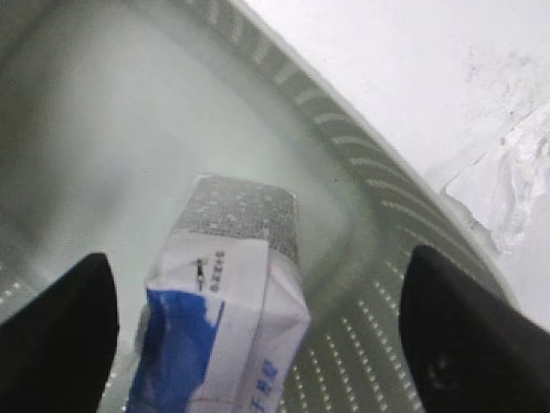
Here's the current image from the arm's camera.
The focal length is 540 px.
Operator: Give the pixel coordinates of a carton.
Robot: (224, 356)
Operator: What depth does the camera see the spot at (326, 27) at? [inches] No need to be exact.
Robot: 11
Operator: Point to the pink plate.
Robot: Pink plate not found
